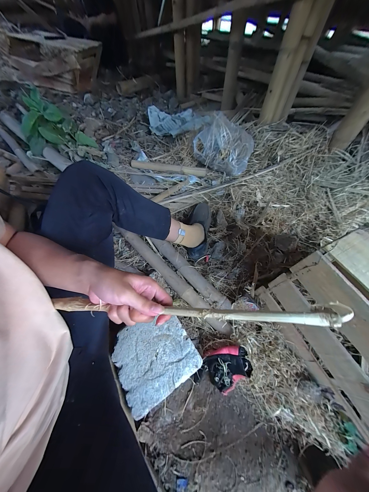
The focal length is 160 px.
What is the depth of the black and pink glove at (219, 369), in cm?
45.1
